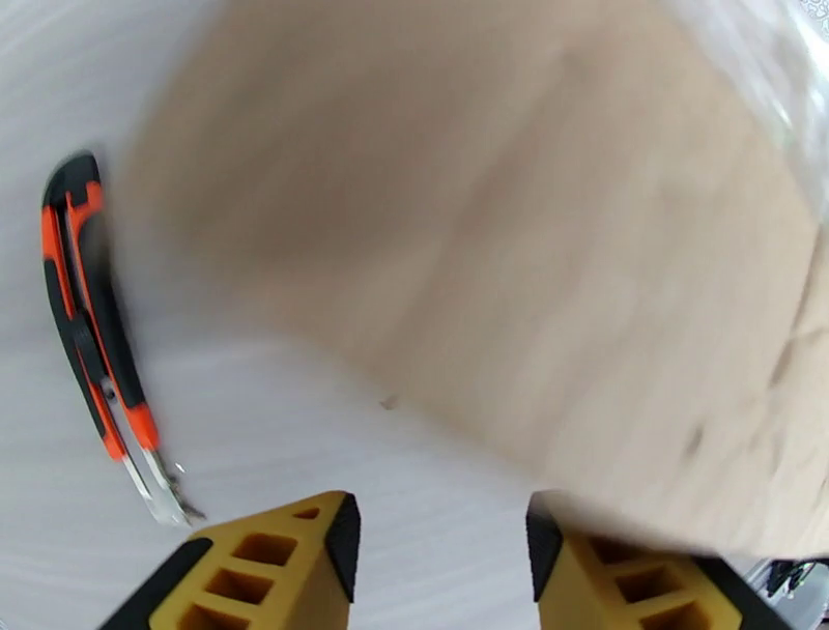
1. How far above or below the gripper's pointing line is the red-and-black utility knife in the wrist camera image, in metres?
up 0.032
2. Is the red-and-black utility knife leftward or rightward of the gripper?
left
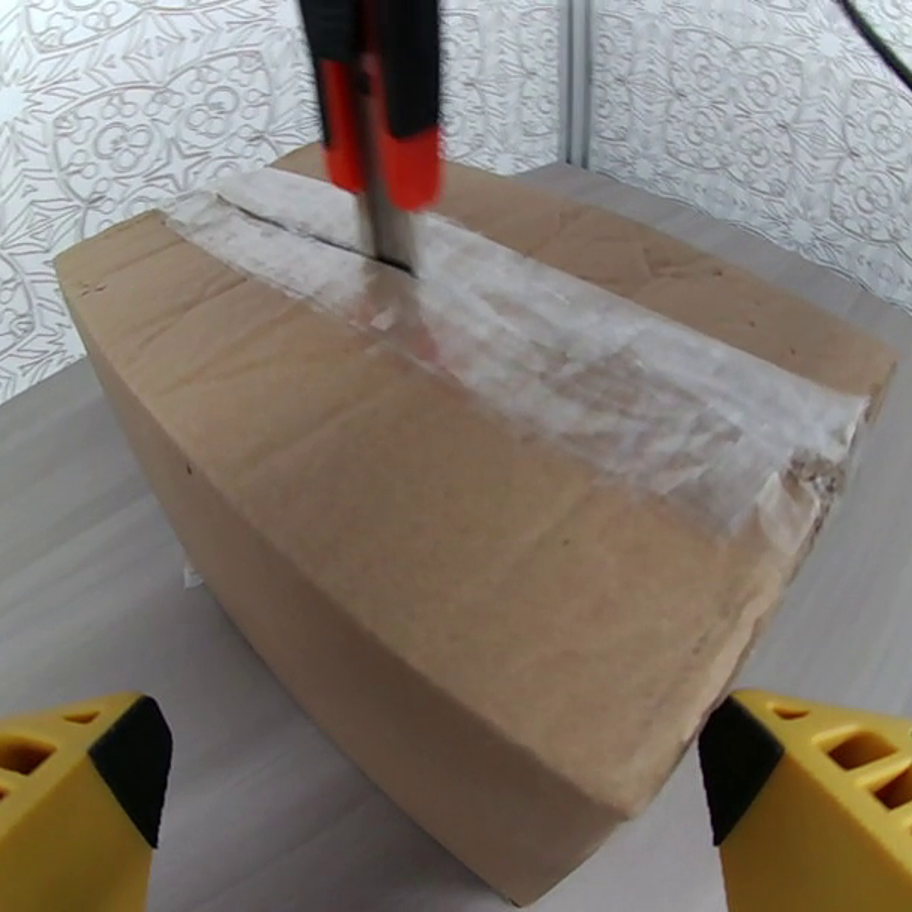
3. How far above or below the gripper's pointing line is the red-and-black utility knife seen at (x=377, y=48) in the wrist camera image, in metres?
up 0.103
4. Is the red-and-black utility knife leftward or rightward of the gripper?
left
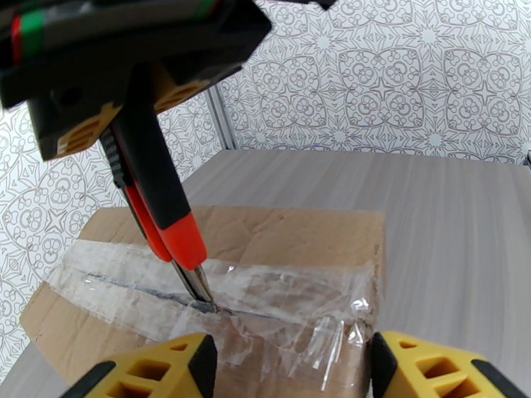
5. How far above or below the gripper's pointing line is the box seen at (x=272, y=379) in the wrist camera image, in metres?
down 0.013
